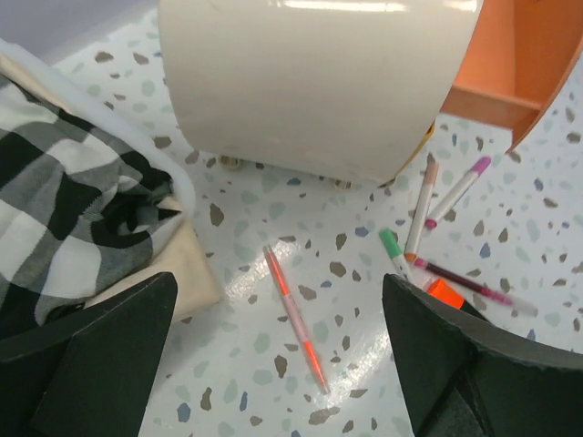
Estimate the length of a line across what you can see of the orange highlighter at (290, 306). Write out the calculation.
Actual size ≈ 15.5 cm
Endpoints: (265, 246), (327, 393)
Size in pixels = √((327 - 265)² + (393 - 246)²) = 160 px
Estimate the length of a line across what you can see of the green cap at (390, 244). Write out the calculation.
Actual size ≈ 3.2 cm
Endpoints: (383, 229), (397, 256)
Size in pixels = √((397 - 383)² + (256 - 229)²) = 30 px
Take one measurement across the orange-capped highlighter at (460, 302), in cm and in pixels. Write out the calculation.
Actual size ≈ 6.3 cm
Endpoints: (431, 284), (482, 315)
Size in pixels = √((482 - 431)² + (315 - 284)²) = 60 px
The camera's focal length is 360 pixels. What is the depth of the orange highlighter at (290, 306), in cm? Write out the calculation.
Distance = focal length × actual size / size in pixels = 360 × 15.5 / 160 = 34.9 cm
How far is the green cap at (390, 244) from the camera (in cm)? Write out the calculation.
Distance = focal length × actual size / size in pixels = 360 × 3.2 / 30 = 38.4 cm
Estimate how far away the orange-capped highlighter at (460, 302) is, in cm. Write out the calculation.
Distance = focal length × actual size / size in pixels = 360 × 6.3 / 60 = 37.8 cm
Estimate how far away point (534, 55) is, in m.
0.23
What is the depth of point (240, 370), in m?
0.33
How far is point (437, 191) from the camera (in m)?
0.41
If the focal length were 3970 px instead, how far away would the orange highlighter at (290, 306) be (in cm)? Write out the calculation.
Distance = focal length × actual size / size in pixels = 3970 × 15.5 / 160 = 384.6 cm
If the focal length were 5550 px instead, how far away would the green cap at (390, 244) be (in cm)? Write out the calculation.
Distance = focal length × actual size / size in pixels = 5550 × 3.2 / 30 = 592.0 cm
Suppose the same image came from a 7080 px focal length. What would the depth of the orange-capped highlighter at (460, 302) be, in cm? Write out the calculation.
Distance = focal length × actual size / size in pixels = 7080 × 6.3 / 60 = 743.4 cm
